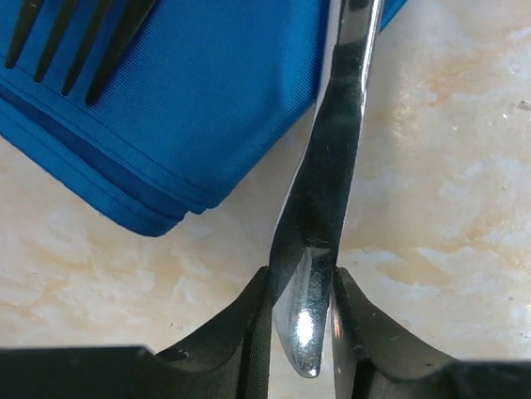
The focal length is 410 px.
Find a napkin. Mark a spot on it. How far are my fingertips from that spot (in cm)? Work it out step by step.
Where the fingertips would meet: pixel (303, 279), depth ≈ 14.9 cm
Napkin: pixel (151, 151), depth ≈ 10.2 cm
Ahead = object depth − fingertip depth = 10.2 − 14.9 = -4.7 cm
Right of the fingertips ≈ -3.8 cm
Down from the fingertips ≈ -3.8 cm
Distance = √(ahead² + right² + down²) = √((-4.7)² + (-3.8)² + (-3.8)²) = 7.1 cm
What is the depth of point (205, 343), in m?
0.081
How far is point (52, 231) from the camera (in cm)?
15.9
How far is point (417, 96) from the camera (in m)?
0.118
